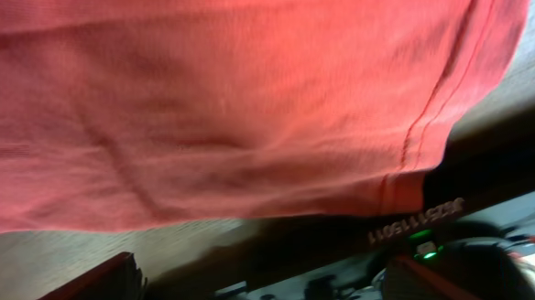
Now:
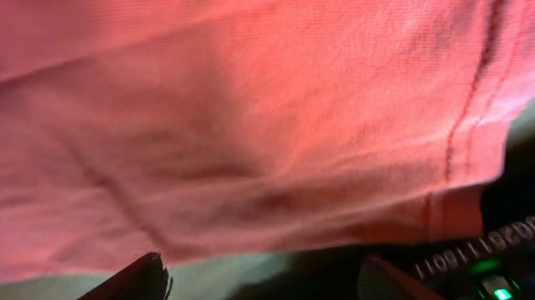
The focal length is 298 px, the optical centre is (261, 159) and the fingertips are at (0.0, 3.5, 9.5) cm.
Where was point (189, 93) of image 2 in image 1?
[204, 69]
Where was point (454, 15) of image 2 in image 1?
[429, 35]
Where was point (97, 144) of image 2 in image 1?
[104, 106]
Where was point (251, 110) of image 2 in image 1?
[257, 90]
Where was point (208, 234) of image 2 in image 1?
[194, 199]
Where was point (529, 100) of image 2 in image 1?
[468, 108]
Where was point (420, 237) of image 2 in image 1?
[374, 211]
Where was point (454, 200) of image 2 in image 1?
[404, 182]
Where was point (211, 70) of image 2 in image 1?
[229, 51]
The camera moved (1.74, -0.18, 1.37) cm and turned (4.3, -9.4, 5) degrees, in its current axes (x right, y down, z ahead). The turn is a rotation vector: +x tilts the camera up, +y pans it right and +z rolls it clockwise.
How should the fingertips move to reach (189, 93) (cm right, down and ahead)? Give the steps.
Match in image 1: (204, 69)
Lens distortion: small
With the camera's turn undone = (204, 69) rotated by (-4.3, 9.4, -5) degrees = (248, 97)
Shift in x = 248 - 189 = 59 px
Pixels from centre = 248 - 261 = -13 px
Depth = (focal length * move right - pixels from centre * move ahead) / shift = (298 * 1.74 - (-13) * 1.37) / 59 = (518.52 - (-17.81)) / 59 = 536.33 / 59 = 9.1 cm
Right of the camera = (x - centre x) * depth / focal length = (189 - 261) * 9.1 / 298 = -2.2 cm
Down from the camera = (y - centre y) * depth / focal length = (93 - 159) * 9.1 / 298 = -2.0 cm
Offset = (right, down, depth) - fingertips = (-2.2, -2.0, 9.1) - (0.0, 3.5, 9.5) = (-2.2, -5.5, -0.4) cm
Between the fingers? no
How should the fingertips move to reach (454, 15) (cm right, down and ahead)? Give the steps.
Match in image 1: (429, 35)
Lens distortion: small
With the camera's turn undone = (429, 35) rotated by (-4.3, 9.4, -5) degrees = (482, 31)
Shift in x = 482 - 454 = 28 px
Pixels from centre = 482 - 261 = 221 px
Depth = (focal length * move right - pixels from centre * move ahead) / shift = (298 * 1.74 - 221 * 1.37) / 28 = (518.52 - 302.77) / 28 = 215.75 / 28 = 7.7 cm
Right of the camera = (x - centre x) * depth / focal length = (454 - 261) * 7.7 / 298 = 5.0 cm
Down from the camera = (y - centre y) * depth / focal length = (15 - 159) * 7.7 / 298 = -3.7 cm
Offset = (right, down, depth) - fingertips = (5.0, -3.7, 7.7) - (0.0, 3.5, 9.5) = (5.0, -7.2, -1.8) cm
Between the fingers? no
